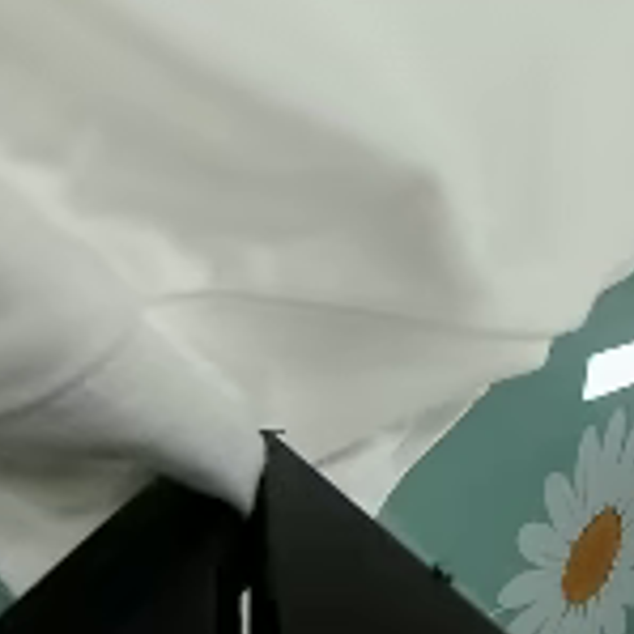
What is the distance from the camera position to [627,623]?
430 millimetres

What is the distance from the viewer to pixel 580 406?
1.146 feet

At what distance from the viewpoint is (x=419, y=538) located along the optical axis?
302mm

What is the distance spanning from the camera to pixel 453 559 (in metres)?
0.319

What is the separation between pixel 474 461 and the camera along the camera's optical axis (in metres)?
0.312

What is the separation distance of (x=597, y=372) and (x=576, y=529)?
62 mm

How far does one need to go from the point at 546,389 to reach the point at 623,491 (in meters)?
0.085

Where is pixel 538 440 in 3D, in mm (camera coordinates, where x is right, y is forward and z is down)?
(71, 335, 40)

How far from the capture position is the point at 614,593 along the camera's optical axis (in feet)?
1.356

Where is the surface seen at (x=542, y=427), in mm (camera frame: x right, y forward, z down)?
(73, 335, 36)

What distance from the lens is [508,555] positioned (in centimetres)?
34.3

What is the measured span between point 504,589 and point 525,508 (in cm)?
2.9

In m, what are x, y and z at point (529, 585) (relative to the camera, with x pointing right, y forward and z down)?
(0.074, 0.360, 0.093)

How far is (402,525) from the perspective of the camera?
29.4 centimetres

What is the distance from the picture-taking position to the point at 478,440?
0.310m
